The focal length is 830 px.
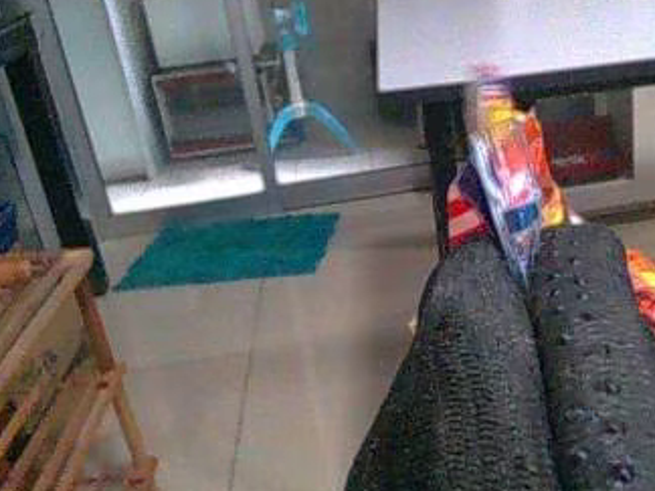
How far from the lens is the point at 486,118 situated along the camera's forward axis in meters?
0.10

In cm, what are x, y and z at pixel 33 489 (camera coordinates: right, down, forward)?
(-33.0, 27.8, 100.8)

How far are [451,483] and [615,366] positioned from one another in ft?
0.06

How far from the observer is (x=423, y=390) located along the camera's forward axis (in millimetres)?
68

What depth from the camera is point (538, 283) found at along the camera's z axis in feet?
0.27

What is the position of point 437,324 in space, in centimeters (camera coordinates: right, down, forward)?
(1.0, 0.7, 7.5)

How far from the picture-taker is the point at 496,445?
0.06 meters

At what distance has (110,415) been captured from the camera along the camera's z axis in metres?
1.44

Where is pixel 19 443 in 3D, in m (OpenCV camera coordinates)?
(-0.380, 0.247, 1.106)

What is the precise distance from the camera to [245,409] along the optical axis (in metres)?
1.41

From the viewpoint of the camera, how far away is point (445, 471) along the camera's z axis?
2.36 inches

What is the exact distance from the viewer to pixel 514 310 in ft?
0.25

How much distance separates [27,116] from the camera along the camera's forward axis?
167.5cm
